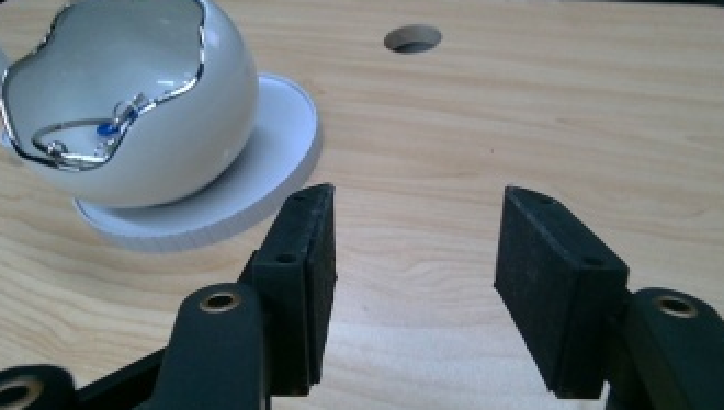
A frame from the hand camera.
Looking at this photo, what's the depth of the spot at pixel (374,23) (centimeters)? 43.6 centimeters
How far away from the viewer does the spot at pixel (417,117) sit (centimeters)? 33.3 centimeters
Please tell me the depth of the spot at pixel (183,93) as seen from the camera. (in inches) 8.9 inches
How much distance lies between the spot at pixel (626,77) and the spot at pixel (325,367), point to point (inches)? 11.2 inches
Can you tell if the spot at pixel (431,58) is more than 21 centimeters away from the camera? yes
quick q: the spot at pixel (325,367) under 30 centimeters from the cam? yes
